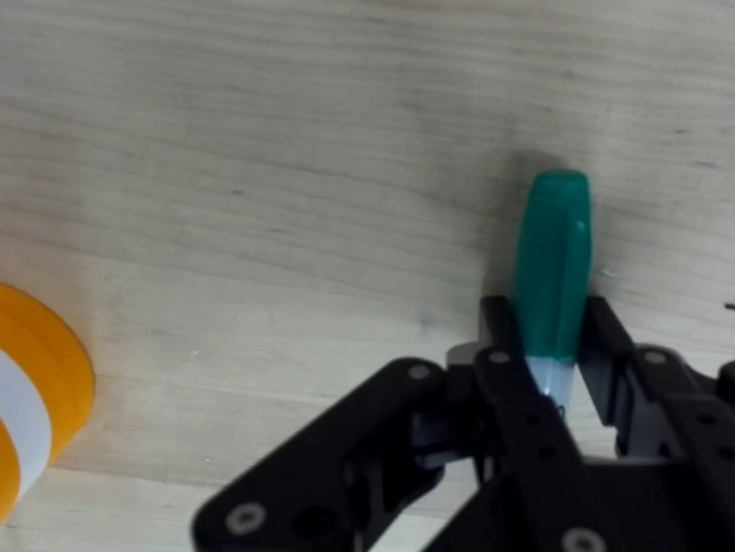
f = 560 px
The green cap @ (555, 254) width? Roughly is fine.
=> Around 2 centimetres.
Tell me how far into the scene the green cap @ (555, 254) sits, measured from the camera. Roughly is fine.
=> Around 15 centimetres.
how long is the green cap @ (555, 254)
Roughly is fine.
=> Around 5 centimetres.
